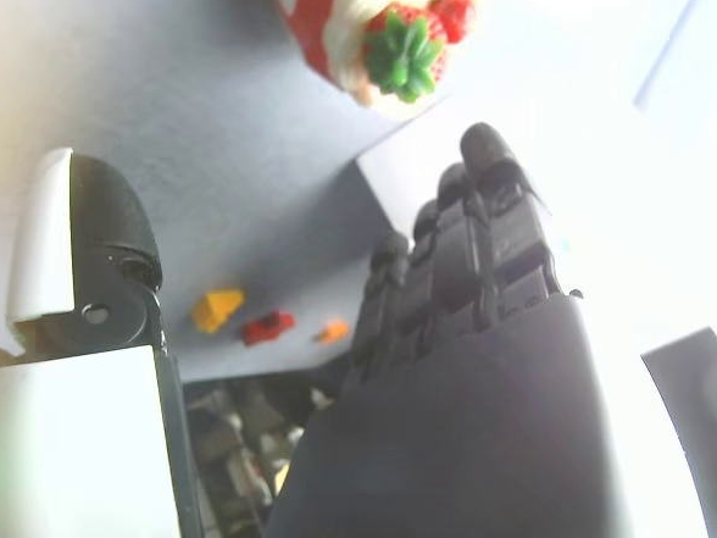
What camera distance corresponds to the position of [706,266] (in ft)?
0.597

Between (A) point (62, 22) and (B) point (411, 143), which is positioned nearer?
(A) point (62, 22)

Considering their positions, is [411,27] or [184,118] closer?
[411,27]

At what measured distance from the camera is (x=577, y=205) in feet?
0.676

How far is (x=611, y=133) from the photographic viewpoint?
0.688 ft

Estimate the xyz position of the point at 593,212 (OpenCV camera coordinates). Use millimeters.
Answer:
(122, -29, 203)

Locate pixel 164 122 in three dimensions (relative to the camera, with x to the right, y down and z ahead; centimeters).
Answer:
(-8.0, -6.0, 17.5)

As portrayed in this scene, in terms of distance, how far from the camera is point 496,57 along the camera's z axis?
23.3 centimetres

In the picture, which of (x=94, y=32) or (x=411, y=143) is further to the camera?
(x=411, y=143)

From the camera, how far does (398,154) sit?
9.60 inches

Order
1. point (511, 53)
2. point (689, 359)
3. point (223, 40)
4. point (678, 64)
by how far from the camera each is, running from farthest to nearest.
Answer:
point (689, 359) → point (678, 64) → point (511, 53) → point (223, 40)

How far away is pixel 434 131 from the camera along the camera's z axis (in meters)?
0.240

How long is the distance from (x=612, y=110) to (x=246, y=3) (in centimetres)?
18.8

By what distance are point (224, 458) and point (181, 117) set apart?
2.567m

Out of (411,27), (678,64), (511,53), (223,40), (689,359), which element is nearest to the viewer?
(411,27)

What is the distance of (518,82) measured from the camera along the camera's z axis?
9.07 inches

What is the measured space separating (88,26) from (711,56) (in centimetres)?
40.4

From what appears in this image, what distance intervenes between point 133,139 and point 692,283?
260 millimetres

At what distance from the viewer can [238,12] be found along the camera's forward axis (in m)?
0.150

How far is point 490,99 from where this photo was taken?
9.17 inches

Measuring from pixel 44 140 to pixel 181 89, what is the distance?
53 millimetres

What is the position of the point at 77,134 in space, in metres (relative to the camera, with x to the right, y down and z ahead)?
(-0.107, -0.051, 0.162)

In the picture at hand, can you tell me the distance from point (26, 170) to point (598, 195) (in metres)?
0.257
